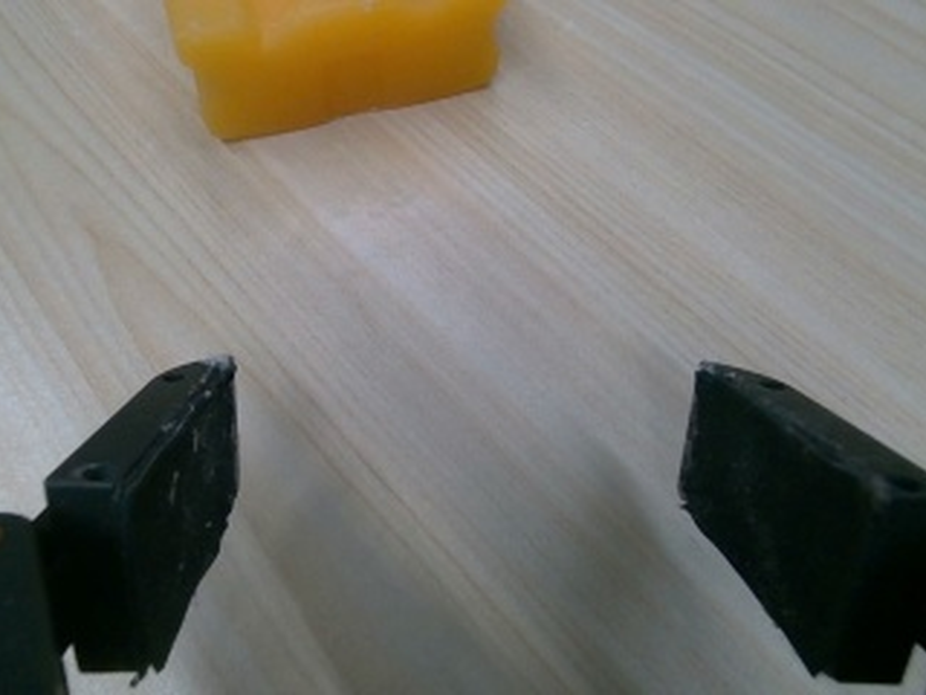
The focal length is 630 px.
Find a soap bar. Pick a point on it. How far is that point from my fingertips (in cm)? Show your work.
Where the fingertips would meet: pixel (448, 383), depth ≈ 11.2 cm
Soap bar: pixel (299, 65), depth ≈ 13.2 cm
Ahead = object depth − fingertip depth = 13.2 − 11.2 = 2.0 cm
Right of the fingertips ≈ -3.0 cm
Down from the fingertips ≈ -6.6 cm
Distance = √(ahead² + right² + down²) = √(2.0² + (-3.0)² + (-6.6)²) = 7.5 cm
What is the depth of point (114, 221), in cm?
14.1
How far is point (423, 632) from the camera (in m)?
0.108
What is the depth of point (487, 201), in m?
0.142
